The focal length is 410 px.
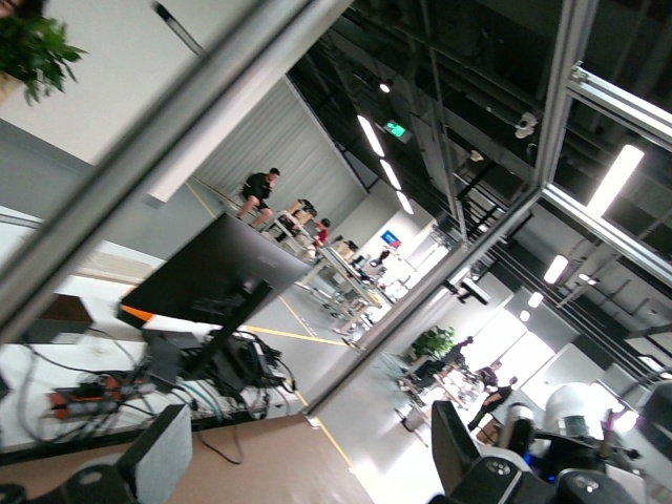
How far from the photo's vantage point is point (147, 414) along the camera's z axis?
0.822 m

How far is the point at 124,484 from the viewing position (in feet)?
0.337

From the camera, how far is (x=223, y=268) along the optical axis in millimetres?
988

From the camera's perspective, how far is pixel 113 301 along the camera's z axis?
1.100 m

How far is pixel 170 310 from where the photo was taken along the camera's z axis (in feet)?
3.165

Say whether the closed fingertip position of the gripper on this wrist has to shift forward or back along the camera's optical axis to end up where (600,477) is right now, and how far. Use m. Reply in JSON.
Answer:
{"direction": "back", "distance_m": 0.069}

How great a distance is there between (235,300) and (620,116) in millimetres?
1019

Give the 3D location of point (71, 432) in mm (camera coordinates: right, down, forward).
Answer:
(-445, 292, 671)

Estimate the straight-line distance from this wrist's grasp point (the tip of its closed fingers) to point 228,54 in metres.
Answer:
0.311

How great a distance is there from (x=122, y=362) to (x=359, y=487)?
2.813ft

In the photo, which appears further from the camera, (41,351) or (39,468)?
(41,351)

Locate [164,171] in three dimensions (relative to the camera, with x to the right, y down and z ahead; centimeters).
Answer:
(-16.2, -7.9, 37.5)

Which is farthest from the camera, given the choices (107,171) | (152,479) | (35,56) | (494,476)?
(35,56)

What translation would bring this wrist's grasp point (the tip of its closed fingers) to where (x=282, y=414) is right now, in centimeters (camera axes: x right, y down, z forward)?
(-17.8, 46.3, 118.8)

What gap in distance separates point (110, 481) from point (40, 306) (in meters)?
0.357

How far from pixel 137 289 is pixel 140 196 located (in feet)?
1.775

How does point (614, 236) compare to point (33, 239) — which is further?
point (614, 236)

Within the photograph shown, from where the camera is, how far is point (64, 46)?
242.3 centimetres

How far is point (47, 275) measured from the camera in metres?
0.365

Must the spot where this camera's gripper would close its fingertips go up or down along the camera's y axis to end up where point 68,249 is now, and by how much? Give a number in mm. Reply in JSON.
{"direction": "up", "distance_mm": 69}

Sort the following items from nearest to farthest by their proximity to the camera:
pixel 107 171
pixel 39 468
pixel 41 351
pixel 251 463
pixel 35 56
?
pixel 107 171
pixel 39 468
pixel 41 351
pixel 251 463
pixel 35 56

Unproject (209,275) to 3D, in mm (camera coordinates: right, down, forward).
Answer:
(-310, 45, 971)

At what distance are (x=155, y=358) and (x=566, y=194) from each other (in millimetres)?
1297

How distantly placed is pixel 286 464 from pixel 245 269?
551mm

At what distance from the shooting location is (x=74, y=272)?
0.383m

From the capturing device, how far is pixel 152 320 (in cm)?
117.7

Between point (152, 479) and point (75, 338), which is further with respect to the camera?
point (75, 338)
